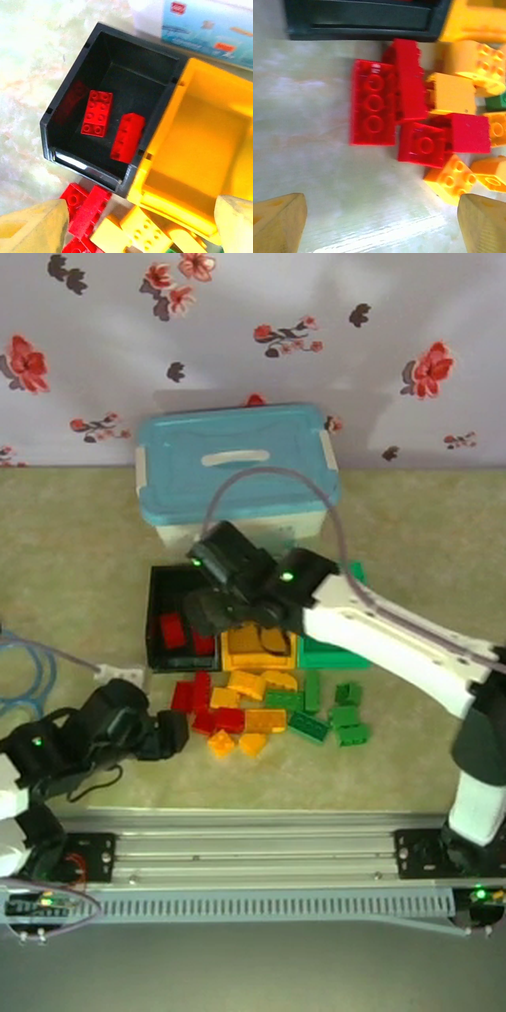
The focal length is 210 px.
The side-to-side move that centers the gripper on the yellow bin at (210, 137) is 10.0 centimetres right.
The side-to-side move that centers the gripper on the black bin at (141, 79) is 0.4 centimetres right.
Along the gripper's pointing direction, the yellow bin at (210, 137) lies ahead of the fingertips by 18.6 centimetres.
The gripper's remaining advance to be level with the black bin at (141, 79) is 24.5 centimetres.
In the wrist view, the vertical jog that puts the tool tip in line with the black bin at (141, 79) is 0.7 centimetres up.
